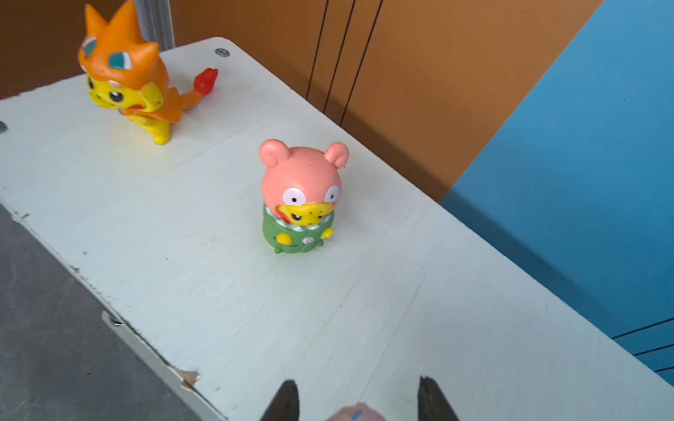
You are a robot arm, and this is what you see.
(1) Can you estimate how far the bear at (302, 194) is from the spot at pixel (82, 332)?
Solution: 46.6 cm
(2) Which is at a greater distance from the camera, the spot at pixel (604, 350) or the bear at (302, 194)?
Solution: the spot at pixel (604, 350)
(3) Between the spot at pixel (583, 77) and the top board at (357, 310), what's the distance?
Solution: 32.4 cm
